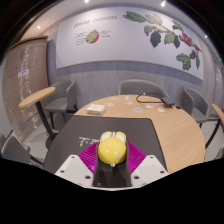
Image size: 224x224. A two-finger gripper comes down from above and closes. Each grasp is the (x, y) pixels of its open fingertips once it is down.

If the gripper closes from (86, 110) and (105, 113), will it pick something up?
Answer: Yes

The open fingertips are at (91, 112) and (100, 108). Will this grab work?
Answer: No

